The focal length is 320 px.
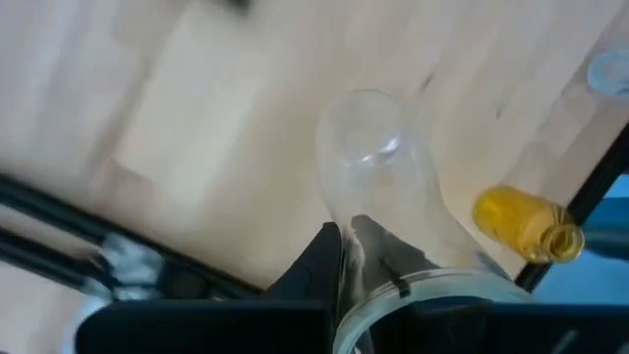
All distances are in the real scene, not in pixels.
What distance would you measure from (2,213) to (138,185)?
5.04 inches

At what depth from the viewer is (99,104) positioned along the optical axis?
297 mm

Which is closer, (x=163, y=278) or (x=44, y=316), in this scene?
(x=163, y=278)

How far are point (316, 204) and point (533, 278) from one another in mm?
290

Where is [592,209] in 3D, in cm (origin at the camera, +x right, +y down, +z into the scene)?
(32.6, 3.5, 37.2)

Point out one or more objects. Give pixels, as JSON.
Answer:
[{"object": "clear vase", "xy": [378, 187]}]

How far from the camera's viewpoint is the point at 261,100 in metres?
0.31

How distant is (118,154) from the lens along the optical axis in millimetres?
310

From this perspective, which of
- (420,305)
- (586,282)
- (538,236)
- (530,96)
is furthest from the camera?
(586,282)

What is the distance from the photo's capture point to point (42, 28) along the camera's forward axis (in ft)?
0.91

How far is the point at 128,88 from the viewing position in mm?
296

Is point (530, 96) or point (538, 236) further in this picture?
point (530, 96)

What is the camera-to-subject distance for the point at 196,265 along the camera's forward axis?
1.099 ft

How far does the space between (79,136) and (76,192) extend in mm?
57

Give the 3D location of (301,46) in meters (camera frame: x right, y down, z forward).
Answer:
(-0.015, -0.128, 0.304)

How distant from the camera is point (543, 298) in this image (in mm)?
400

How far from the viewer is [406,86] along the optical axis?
1.058ft

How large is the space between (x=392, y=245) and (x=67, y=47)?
34.2cm
